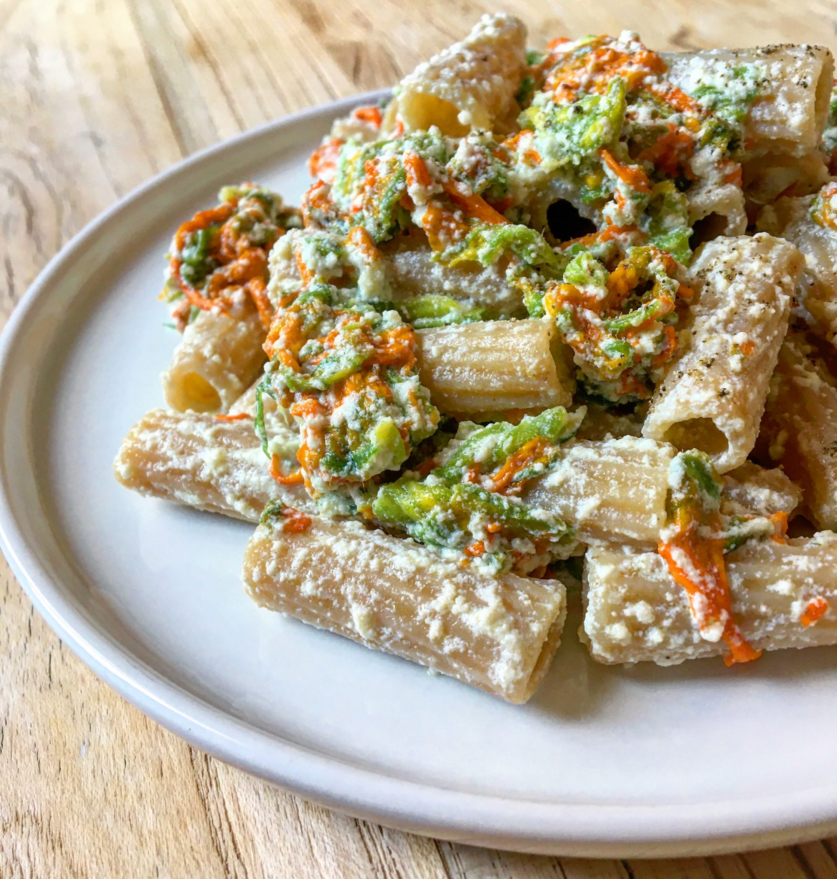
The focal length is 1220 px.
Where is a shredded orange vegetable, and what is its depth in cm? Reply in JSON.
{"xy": [704, 579], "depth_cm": 17.7}
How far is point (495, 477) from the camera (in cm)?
19.0
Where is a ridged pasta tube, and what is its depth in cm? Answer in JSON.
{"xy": [408, 601], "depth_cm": 18.5}
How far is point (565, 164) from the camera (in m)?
0.21
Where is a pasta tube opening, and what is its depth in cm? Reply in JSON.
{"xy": [697, 437], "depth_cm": 19.1}
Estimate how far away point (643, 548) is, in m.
0.18
